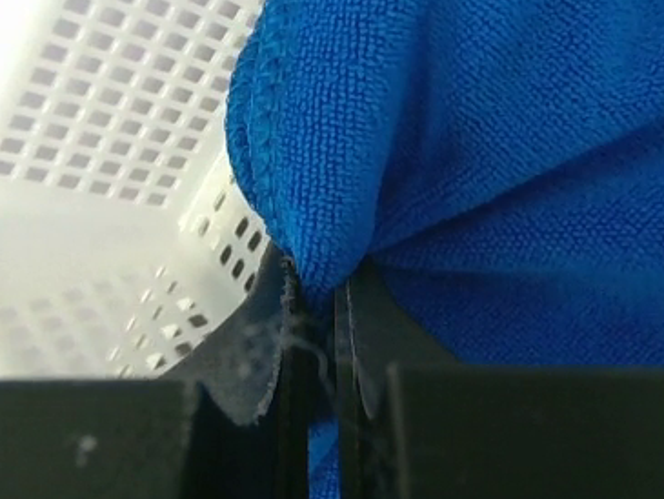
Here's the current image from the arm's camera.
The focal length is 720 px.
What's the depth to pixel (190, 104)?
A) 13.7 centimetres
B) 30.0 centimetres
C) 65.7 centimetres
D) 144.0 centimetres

B

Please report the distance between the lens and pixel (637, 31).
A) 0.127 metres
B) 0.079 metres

A

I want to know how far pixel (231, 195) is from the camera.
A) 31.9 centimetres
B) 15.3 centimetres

A

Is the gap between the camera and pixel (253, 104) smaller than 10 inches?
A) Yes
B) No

A

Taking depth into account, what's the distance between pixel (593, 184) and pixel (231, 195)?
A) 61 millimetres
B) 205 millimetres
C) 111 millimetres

B

